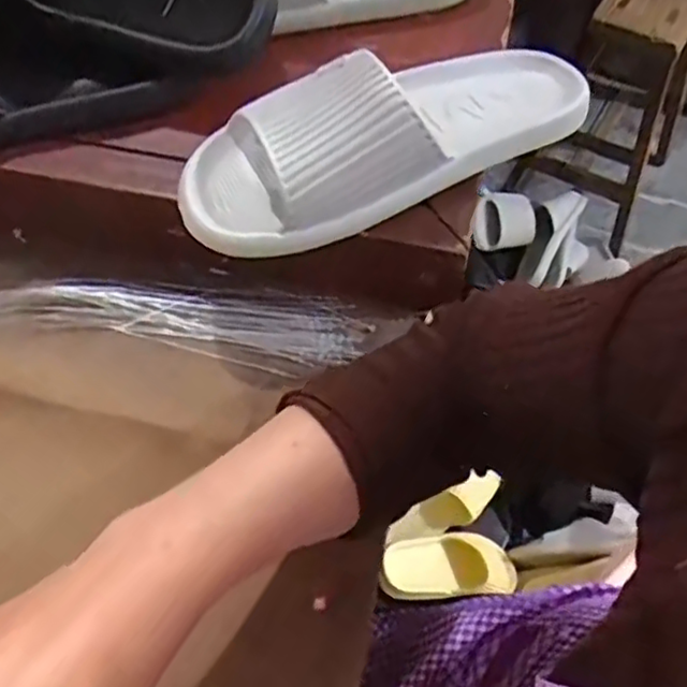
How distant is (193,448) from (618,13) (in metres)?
1.146

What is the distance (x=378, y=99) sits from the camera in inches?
15.17

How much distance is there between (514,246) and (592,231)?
0.878 ft

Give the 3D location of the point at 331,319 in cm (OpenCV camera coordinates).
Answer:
(-0.8, -1.6, 46.5)

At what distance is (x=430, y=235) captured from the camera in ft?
1.407

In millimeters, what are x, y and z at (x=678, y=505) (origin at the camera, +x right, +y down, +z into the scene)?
(95, 46, 200)

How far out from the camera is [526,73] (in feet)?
1.588

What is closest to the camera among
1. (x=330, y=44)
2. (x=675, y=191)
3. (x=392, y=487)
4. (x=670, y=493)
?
(x=670, y=493)

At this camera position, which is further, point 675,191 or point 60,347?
point 675,191

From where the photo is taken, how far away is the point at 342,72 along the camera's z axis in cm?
40.8

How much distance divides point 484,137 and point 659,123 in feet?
4.333

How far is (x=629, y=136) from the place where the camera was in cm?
175.2

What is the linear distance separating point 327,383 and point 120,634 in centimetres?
14.9

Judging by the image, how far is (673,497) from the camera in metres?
0.202

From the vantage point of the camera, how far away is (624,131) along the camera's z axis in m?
1.754

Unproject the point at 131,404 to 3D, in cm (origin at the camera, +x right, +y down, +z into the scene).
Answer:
(-12.9, 3.7, 43.0)

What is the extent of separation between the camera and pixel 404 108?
0.381 meters

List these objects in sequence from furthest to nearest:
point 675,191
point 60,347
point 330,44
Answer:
point 675,191, point 330,44, point 60,347

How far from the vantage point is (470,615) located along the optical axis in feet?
1.697

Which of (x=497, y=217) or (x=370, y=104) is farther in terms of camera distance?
(x=497, y=217)

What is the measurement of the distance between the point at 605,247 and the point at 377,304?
1303 mm

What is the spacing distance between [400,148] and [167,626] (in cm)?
26.9

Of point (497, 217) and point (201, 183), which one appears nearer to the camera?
point (201, 183)
